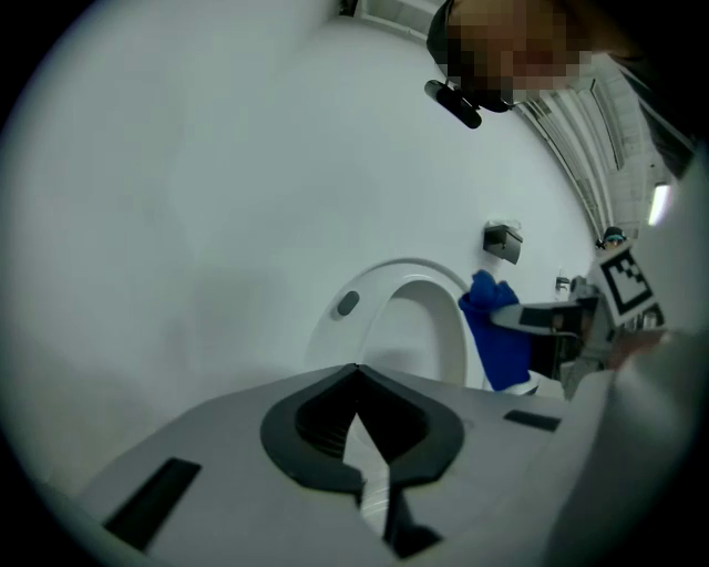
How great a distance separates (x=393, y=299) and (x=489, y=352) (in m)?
0.16

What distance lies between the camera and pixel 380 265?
10.45 inches

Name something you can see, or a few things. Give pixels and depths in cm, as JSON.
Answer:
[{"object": "toilet seat", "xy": [381, 291], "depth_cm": 25.6}]

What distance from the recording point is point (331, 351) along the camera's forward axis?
22.4cm

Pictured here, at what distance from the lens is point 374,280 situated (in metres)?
0.26

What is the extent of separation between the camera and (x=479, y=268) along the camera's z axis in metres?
0.62

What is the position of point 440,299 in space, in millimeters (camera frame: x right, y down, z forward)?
(157, 30, 285)

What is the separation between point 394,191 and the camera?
1.680 feet

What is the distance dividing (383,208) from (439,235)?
0.23 meters

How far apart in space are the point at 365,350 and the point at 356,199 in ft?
1.31

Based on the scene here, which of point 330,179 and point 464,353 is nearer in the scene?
point 464,353

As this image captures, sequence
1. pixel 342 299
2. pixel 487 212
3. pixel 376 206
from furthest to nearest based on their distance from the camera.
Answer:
pixel 487 212 > pixel 376 206 > pixel 342 299

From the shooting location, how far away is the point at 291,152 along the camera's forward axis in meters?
0.36

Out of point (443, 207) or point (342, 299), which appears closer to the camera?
point (342, 299)

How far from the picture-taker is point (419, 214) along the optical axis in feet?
1.77

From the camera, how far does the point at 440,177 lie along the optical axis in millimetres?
552

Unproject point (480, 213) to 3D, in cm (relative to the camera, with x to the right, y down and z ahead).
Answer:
(56.2, -31.4, 61.1)

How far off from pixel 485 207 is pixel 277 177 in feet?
2.77
